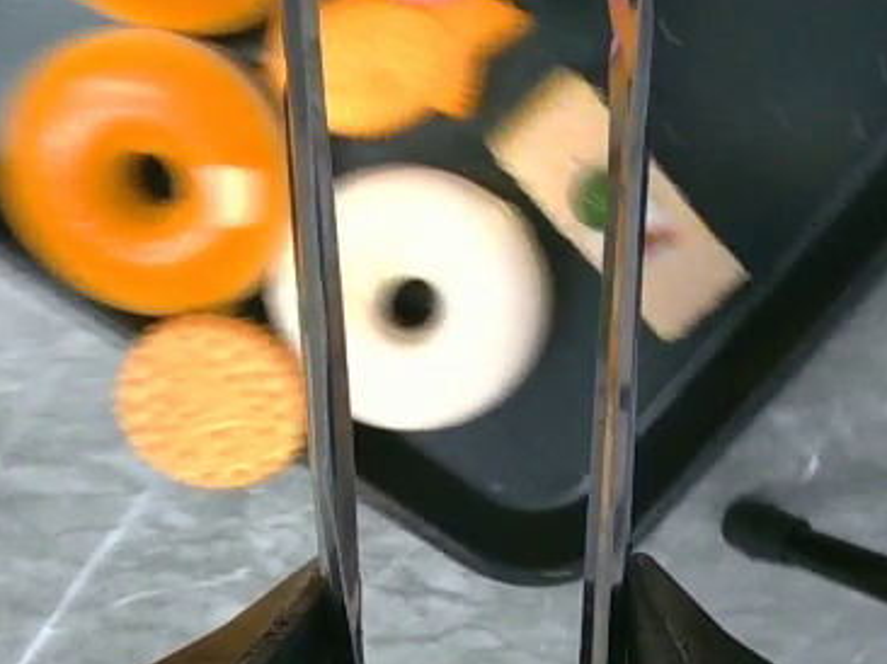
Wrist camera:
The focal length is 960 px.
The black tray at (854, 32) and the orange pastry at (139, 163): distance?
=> 7.4 inches
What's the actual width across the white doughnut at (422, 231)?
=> 2.1 inches
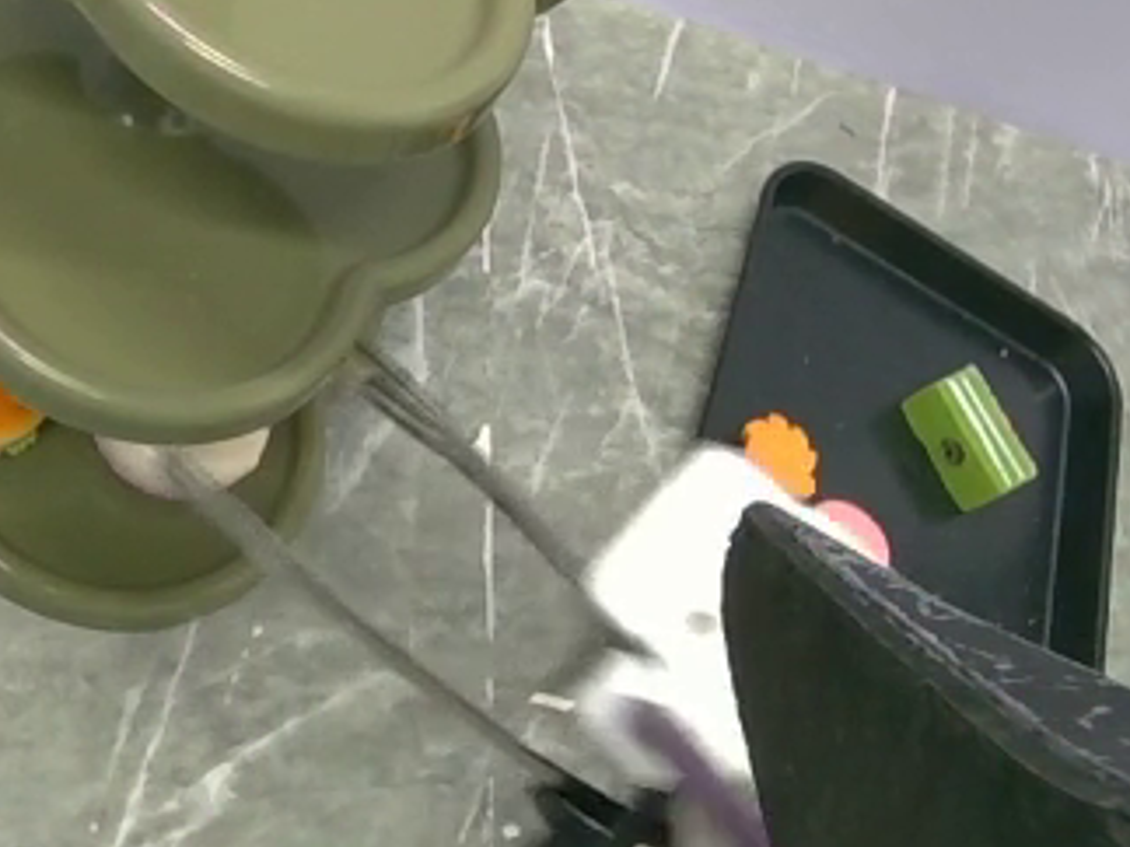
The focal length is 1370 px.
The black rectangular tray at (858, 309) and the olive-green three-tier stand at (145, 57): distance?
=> 21.0 inches
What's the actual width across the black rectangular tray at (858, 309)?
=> 9.2 inches
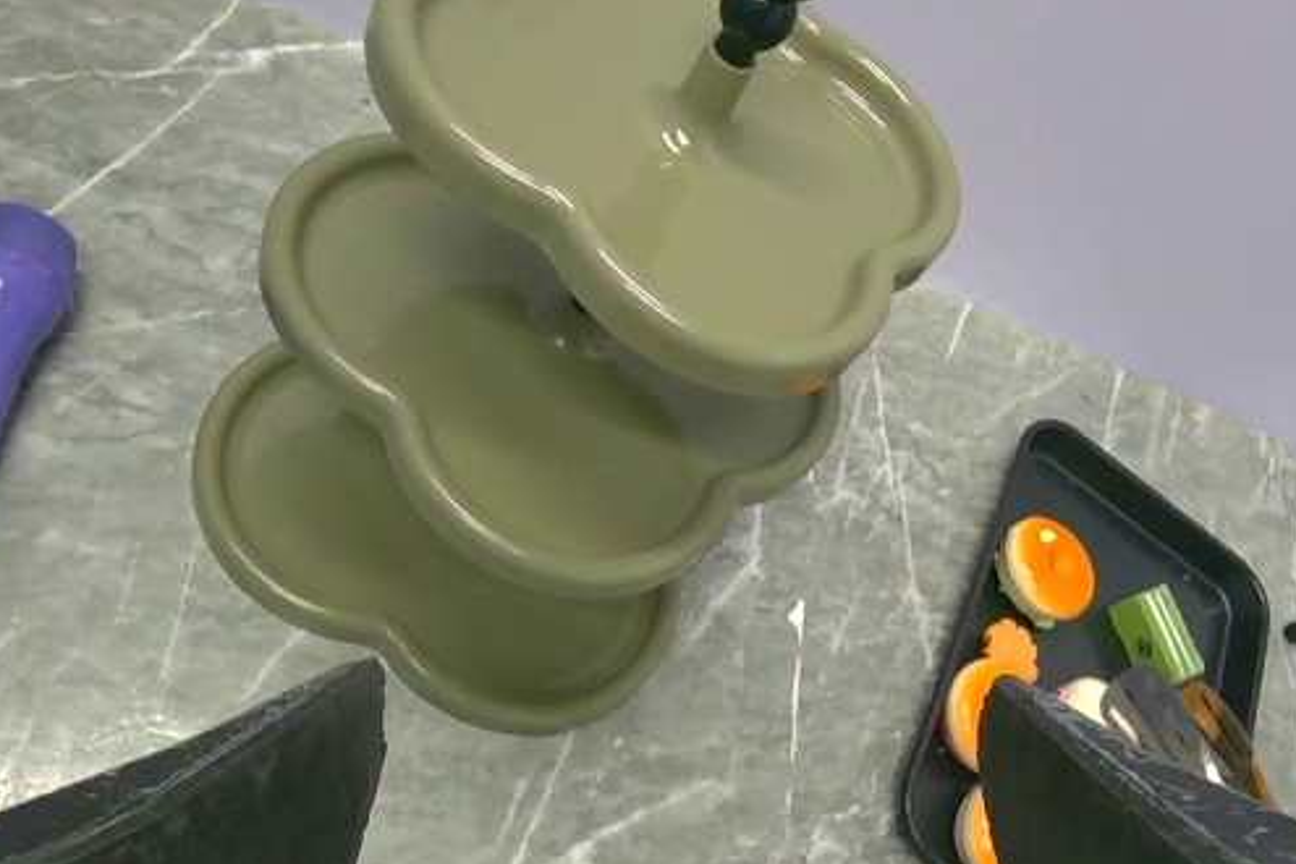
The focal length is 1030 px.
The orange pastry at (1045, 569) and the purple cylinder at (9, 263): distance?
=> 22.6 inches
